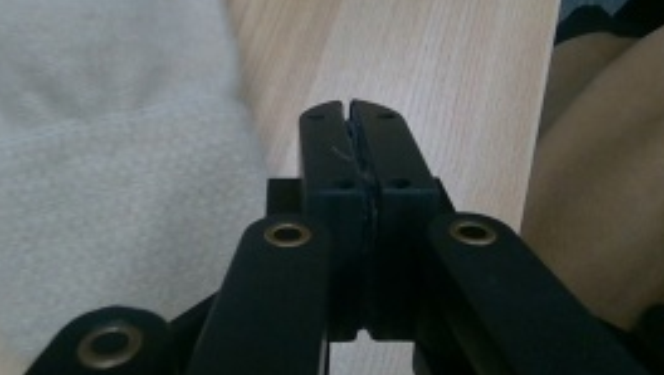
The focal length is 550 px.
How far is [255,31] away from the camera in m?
0.174

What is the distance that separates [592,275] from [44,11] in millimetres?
189

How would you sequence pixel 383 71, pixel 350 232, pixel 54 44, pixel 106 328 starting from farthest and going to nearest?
pixel 383 71
pixel 54 44
pixel 350 232
pixel 106 328

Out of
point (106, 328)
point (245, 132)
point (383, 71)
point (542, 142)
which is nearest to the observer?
point (106, 328)

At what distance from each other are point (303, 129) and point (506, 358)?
6.2 cm

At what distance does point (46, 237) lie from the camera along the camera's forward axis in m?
0.134

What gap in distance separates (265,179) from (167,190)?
1.15 inches

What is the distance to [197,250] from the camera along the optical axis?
143 millimetres

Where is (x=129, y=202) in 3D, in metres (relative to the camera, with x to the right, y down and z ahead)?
(-0.052, 0.004, 0.139)

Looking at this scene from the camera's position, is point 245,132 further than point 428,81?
No

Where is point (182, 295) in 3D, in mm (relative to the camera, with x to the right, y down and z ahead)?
(-38, 27, 139)

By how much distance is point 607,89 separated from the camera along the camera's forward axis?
21.5 cm

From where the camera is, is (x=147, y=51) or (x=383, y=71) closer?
(x=147, y=51)

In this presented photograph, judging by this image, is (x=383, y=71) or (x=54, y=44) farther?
(x=383, y=71)

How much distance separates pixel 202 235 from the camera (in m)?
0.144

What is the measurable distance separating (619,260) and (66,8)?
19.0cm

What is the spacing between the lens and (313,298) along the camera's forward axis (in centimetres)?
6.5

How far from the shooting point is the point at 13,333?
134 mm

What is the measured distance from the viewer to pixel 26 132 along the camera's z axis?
0.438 feet

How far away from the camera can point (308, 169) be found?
90 millimetres

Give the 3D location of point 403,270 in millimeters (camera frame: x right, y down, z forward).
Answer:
(11, 13, 87)

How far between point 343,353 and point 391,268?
0.082 metres

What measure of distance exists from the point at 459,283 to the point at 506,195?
0.130m
